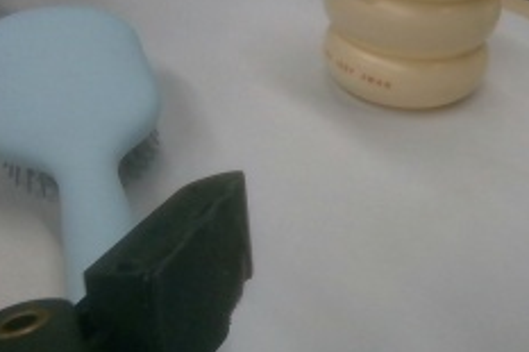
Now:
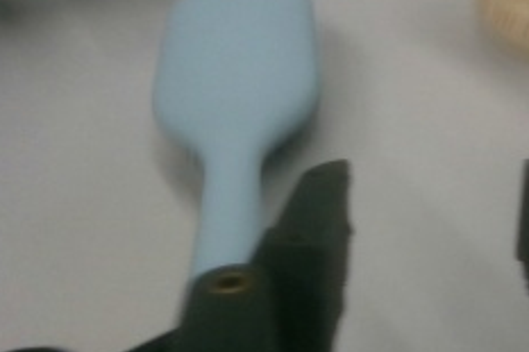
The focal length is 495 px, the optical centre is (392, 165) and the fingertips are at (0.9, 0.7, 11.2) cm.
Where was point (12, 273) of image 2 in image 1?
out of view
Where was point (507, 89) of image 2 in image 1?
[346, 132]
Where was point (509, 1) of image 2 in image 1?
[348, 52]
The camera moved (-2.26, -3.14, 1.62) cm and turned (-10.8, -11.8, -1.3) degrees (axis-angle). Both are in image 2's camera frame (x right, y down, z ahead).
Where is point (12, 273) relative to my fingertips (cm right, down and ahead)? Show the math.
In image 1: out of view, so can't triangulate
Estimated depth: about 17.1 cm
Right of the camera: about -13.3 cm
Down from the camera: about 3.8 cm
From the fingertips = (right, down, depth) - fingertips = (-13.3, 3.8, 17.1) - (0.9, 0.7, 11.2) = (-14.2, 3.1, 5.9) cm
Between the fingers? no
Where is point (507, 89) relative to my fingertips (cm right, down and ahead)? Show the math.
In image 1: (346, 132)
Lens distortion: small
With the camera's turn undone = (346, 132) rotated by (10.8, 11.8, 1.3) degrees = (451, 36)
Disparity in x = 451 - 507 = -56 px
Pixels from centre = 451 - 392 = 59 px
Depth = (focal length * move right - pixels from centre * move ahead) / disparity = (495 * (-2.26) - 59 * 1.62) / (-56) = (-1118.7 - 95.58) / (-56) = -1214.28 / (-56) = 21.7 cm
Right of the camera = (x - centre x) * depth / focal length = (507 - 392) * 21.7 / 495 = 5.0 cm
Down from the camera = (y - centre y) * depth / focal length = (89 - 165) * 21.7 / 495 = -3.3 cm
From the fingertips = (right, down, depth) - fingertips = (5.0, -3.3, 21.7) - (0.9, 0.7, 11.2) = (4.1, -4.0, 10.5) cm
Between the fingers? no
